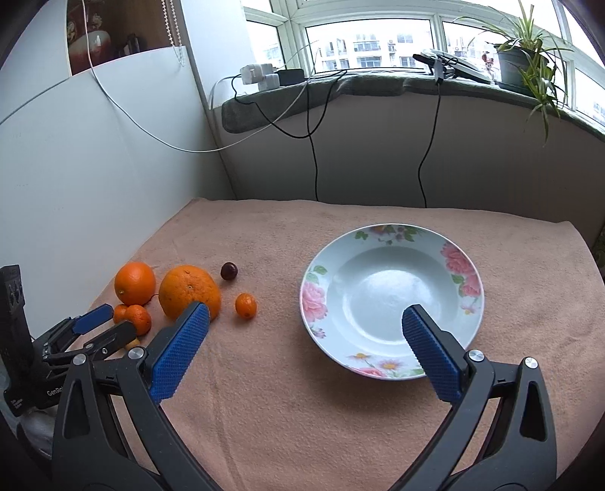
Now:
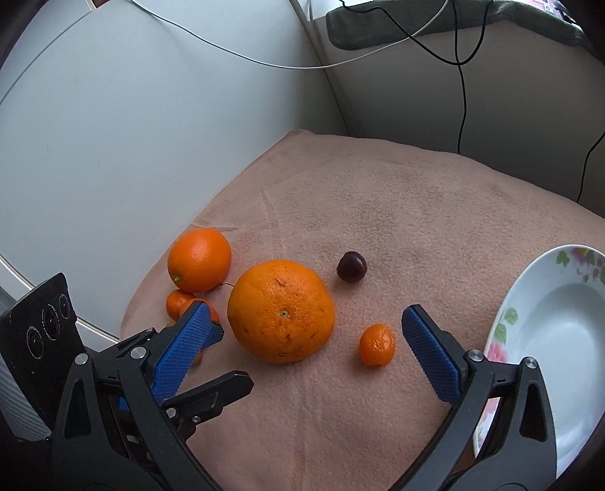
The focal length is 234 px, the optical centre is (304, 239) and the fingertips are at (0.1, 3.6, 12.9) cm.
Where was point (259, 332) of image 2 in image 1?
[177, 298]
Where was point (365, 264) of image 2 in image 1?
[236, 267]
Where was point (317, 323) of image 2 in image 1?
[208, 293]
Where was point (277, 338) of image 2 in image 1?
[187, 300]
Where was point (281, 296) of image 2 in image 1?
[188, 278]
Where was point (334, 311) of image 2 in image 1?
[219, 292]
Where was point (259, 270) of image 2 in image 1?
[175, 268]
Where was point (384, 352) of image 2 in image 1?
[248, 305]
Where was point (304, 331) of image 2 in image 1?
[202, 297]
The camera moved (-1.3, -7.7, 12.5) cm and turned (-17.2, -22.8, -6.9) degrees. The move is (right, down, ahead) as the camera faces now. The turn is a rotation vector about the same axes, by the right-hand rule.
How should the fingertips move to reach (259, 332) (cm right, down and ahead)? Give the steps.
Match in image 1: (177, 298)
Lens distortion: noticeable, but triangulation still works here
Corrected for the turn = (177, 298) rotated by (17.2, 22.8, 6.9) degrees = (281, 215)
Shift in y = 215 - 332 = -117 px
Pixels from centre = 215 - 239 = -24 px
Depth = (focal length × move down - pixels from centre × move ahead) / shift = (234 × (-7.7) - (-24) × 12.5) / (-117) = (-1801.8 - (-300)) / (-117) = -1501.8 / (-117) = 12.8 cm
Right of the camera ≈ -2.6 cm
Down from the camera ≈ 5.5 cm
From the fingertips = (right, down, depth) - fingertips = (-2.6, 5.5, 12.8) - (0.1, 3.6, 12.9) = (-2.7, 1.9, -0.1) cm
Is that point where the fingertips would close? maybe
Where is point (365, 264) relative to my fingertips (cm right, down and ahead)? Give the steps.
Match in image 1: (236, 267)
Lens distortion: small
Corrected for the turn = (236, 267) rotated by (17.2, 22.8, 6.9) degrees = (333, 193)
Shift in y = 193 - 264 = -71 px
Pixels from centre = 193 - 239 = -46 px
Depth = (focal length × move down - pixels from centre × move ahead) / shift = (234 × (-7.7) - (-46) × 12.5) / (-71) = (-1801.8 - (-575)) / (-71) = -1226.8 / (-71) = 17.3 cm
Right of the camera = (x - centre x) × depth / focal length = (365 - 304) × 17.3 / 234 = 4.5 cm
Down from the camera = (y - centre y) × depth / focal length = (264 - 239) × 17.3 / 234 = 1.8 cm
From the fingertips = (right, down, depth) - fingertips = (4.5, 1.8, 17.3) - (0.1, 3.6, 12.9) = (4.4, -1.8, 4.4) cm
Is that point where the fingertips would close? no
